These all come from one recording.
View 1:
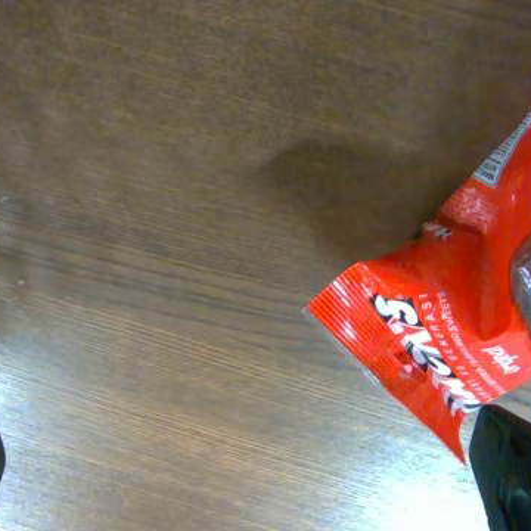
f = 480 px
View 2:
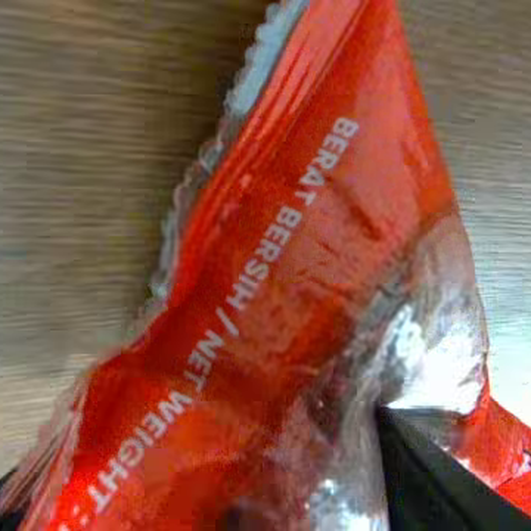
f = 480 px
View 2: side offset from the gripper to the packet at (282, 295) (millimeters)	right 7
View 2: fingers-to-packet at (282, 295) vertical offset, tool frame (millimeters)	up 37
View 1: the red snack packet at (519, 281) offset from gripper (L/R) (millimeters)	right 103
